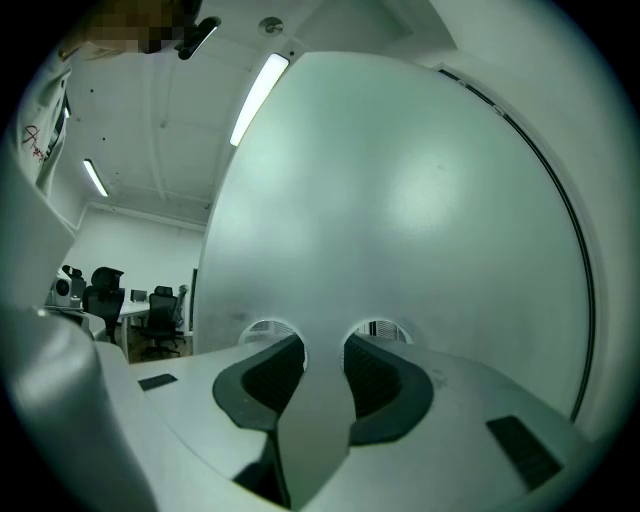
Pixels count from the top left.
[INFO] camera depth of the surface at <226, 159>: 7 feet.
